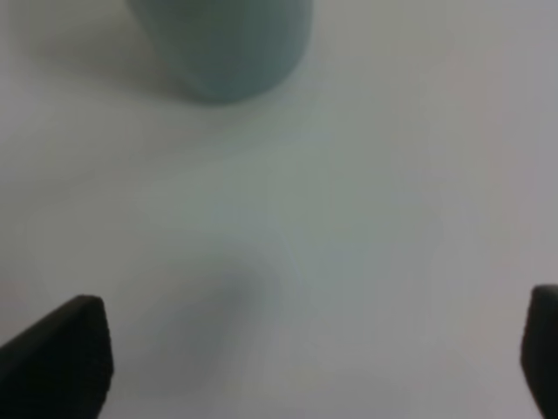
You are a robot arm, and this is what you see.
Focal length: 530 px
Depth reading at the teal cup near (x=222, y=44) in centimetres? 14
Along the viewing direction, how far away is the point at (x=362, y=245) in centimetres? 18
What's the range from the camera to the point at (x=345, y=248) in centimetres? 18
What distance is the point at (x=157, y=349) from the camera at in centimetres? 17
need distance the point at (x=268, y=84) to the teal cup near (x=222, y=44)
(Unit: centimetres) 4
